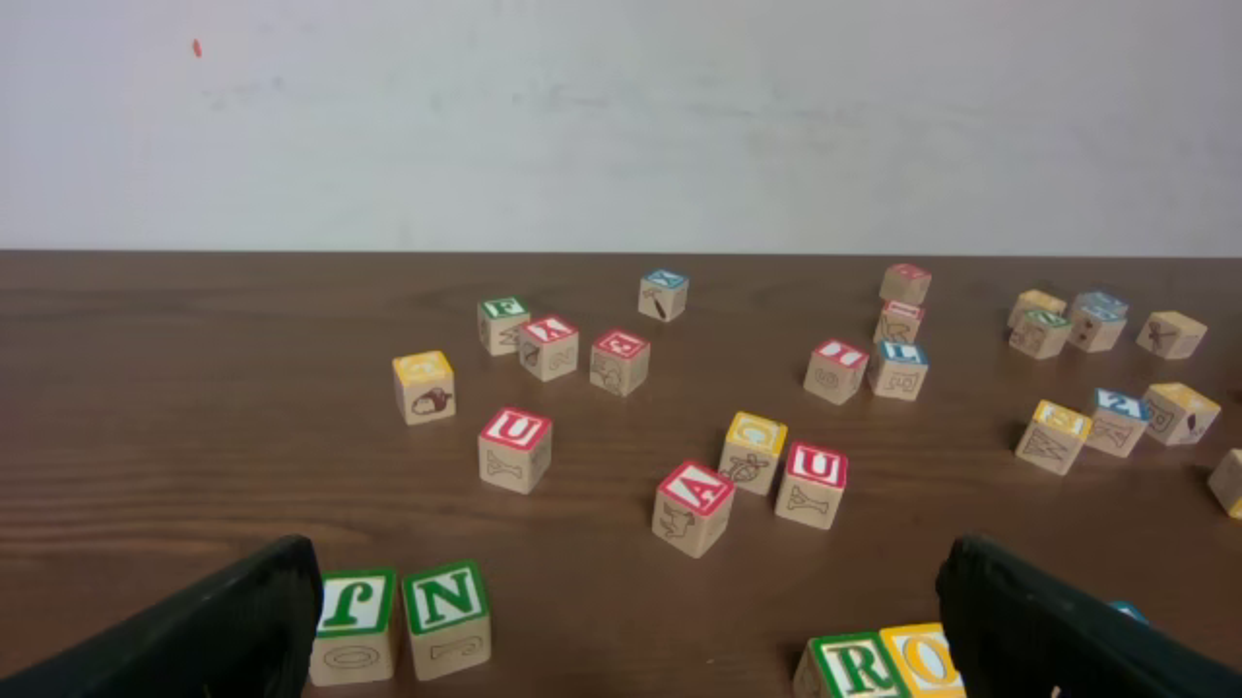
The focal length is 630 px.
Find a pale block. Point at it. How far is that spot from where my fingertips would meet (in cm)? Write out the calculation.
Where the fingertips would meet: at (619, 572), depth ≈ 9.5 cm
Pale block: at (515, 437), depth ≈ 32.9 cm
Forward = object depth - fingertip depth = 32.9 - 9.5 = 23.4 cm
Right of the fingertips ≈ -5.6 cm
Down from the fingertips ≈ 1.2 cm
Total distance = sqrt(forward^2 + right^2 + down^2) = sqrt(23.4^2 + (-5.6)^2 + 1.2^2) = 24.1 cm
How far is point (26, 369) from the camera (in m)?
0.392
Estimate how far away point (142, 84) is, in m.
0.486
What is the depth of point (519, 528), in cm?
31.7
